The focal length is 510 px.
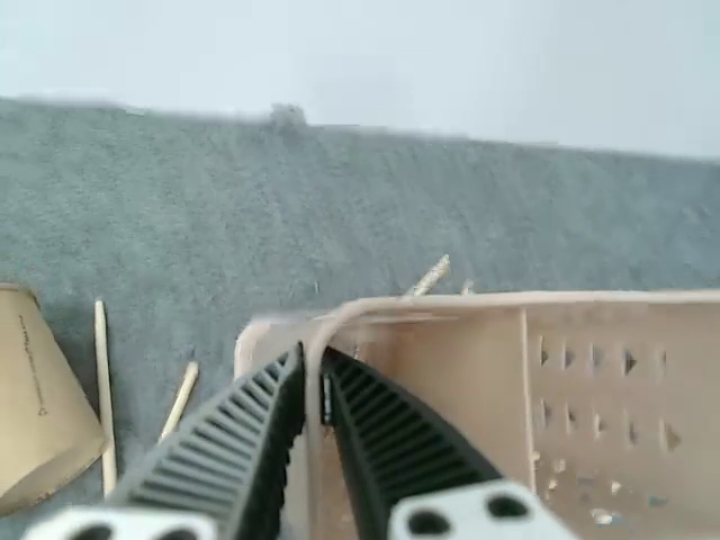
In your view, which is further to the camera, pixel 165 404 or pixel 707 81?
pixel 707 81

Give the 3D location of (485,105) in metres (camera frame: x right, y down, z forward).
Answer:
(0.119, -0.156, 0.475)

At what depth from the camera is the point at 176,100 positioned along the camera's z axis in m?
0.43

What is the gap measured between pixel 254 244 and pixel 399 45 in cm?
21.1

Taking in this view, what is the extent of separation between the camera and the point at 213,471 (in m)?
0.08

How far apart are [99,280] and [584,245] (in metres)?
0.36

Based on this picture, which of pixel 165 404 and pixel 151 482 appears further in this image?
pixel 165 404

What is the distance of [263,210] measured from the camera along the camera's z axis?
372 mm

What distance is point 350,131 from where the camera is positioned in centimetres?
44.0

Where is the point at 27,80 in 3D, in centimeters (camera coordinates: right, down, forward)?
(-26.9, -15.6, 41.4)

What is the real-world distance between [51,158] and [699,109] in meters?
0.57

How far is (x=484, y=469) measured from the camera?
82 mm

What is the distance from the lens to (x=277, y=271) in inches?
13.53

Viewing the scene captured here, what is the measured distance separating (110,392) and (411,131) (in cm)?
31.8

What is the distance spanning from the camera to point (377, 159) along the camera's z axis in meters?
0.43

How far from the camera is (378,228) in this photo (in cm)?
38.2

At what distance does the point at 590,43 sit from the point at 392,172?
0.20 meters

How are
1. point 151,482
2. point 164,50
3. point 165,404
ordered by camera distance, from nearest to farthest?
point 151,482 → point 165,404 → point 164,50

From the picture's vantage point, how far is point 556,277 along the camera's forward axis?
0.39 metres

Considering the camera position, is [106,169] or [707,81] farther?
[707,81]

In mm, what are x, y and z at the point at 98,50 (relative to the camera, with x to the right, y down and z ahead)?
(-205, -175, 401)

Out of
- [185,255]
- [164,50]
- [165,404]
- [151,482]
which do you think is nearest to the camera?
[151,482]

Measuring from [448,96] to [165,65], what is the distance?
0.24 metres
